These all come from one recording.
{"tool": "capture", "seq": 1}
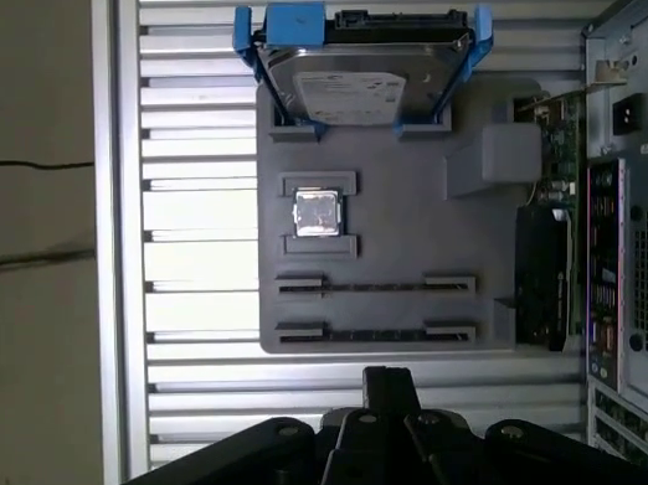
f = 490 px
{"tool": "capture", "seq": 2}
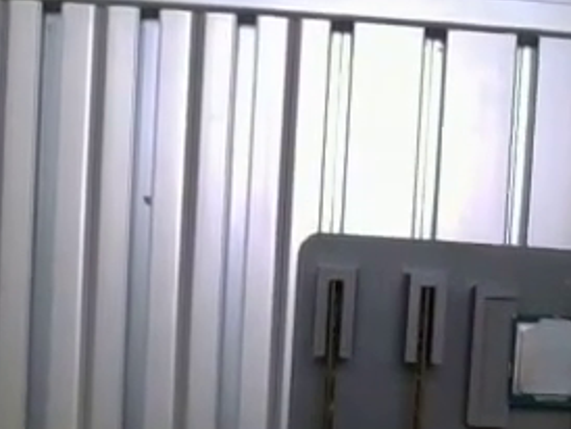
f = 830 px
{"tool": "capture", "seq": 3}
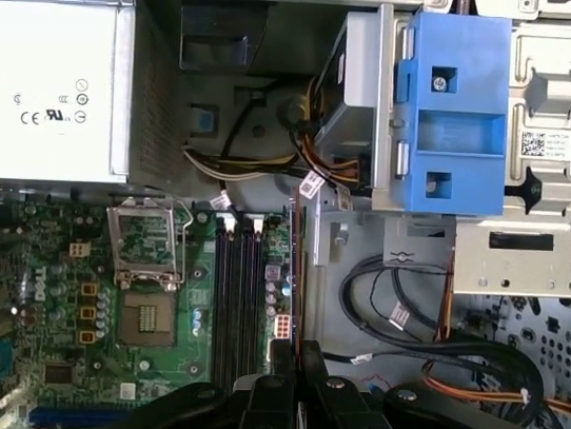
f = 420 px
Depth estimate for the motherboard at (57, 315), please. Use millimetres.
302 mm

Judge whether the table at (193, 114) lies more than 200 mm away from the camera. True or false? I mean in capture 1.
true

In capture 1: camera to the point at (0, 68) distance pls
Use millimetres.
1222 mm

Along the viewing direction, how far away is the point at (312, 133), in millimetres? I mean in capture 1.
335 mm

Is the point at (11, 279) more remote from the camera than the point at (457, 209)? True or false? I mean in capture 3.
true

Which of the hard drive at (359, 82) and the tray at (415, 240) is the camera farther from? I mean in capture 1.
the tray

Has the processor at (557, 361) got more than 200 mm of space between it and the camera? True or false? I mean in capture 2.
true

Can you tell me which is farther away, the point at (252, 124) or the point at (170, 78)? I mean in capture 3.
the point at (252, 124)

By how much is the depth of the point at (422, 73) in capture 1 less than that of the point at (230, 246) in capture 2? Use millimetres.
102 mm

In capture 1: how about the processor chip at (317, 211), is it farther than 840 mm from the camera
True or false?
false

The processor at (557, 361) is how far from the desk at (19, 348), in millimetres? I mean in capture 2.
222 mm

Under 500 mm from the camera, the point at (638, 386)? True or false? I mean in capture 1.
true

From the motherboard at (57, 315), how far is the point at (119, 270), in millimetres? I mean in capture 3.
57 mm

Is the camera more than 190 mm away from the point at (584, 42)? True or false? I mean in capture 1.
true

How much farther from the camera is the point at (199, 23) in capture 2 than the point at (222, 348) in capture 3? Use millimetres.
47 mm

